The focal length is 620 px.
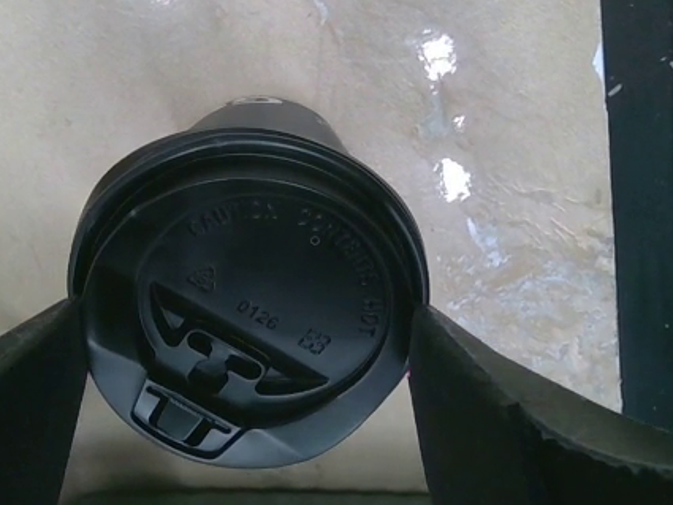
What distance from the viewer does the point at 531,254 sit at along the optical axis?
28.3 centimetres

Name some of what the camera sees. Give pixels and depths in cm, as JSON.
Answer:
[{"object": "takeout coffee", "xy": [241, 288], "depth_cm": 14.2}]

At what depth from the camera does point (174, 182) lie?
131 mm

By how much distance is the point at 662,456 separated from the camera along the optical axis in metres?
0.068

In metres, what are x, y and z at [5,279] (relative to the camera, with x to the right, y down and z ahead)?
(-0.145, 0.012, 0.260)

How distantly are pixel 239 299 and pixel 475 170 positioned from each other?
0.152 m

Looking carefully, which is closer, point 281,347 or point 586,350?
point 281,347

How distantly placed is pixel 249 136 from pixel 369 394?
0.070 metres

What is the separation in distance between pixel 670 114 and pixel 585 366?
0.124 meters

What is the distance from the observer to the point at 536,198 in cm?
27.1

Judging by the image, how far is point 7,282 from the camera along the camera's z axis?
261 mm

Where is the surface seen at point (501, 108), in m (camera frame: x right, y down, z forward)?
(0.066, -0.058, 0.253)

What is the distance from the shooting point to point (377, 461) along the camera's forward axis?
32.4 centimetres

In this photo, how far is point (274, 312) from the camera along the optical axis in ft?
0.474

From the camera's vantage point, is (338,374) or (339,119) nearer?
(338,374)

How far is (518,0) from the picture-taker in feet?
0.772

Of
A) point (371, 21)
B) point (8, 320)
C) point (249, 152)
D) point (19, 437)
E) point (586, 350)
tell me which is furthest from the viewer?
point (586, 350)

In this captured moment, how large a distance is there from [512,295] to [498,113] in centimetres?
8.6
